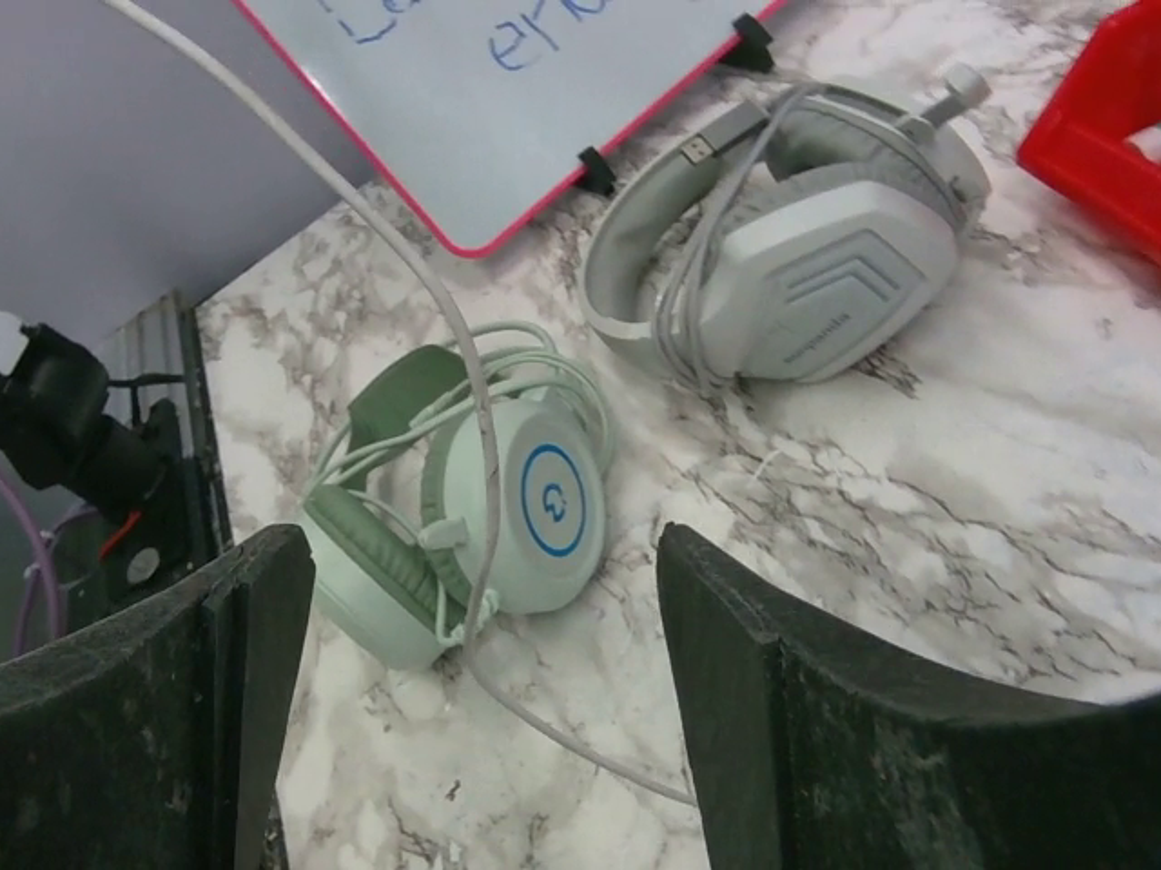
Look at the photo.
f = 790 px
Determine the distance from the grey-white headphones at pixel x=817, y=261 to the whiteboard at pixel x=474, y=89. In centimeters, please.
33.0

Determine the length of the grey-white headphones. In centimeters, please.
20.7

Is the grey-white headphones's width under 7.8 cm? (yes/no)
no

